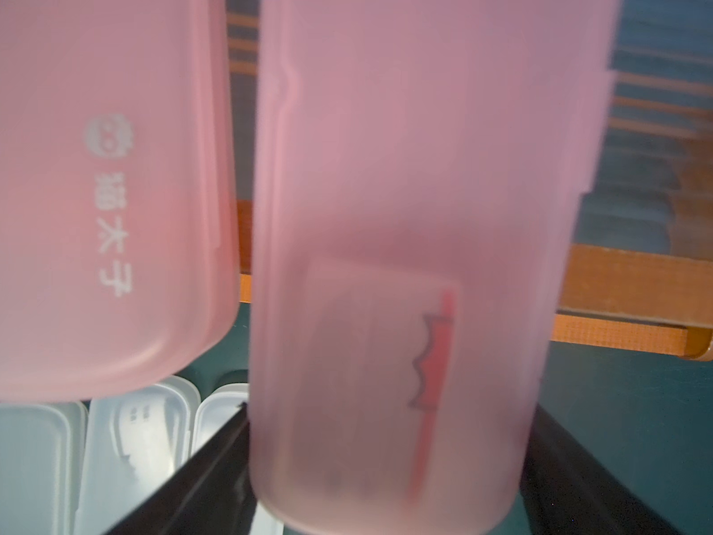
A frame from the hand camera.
The gripper should point straight at the pink pencil case @ (95,266). How far must it move in each in-plane direction? In cm, please.
Left 7.3 cm, up 5.5 cm.
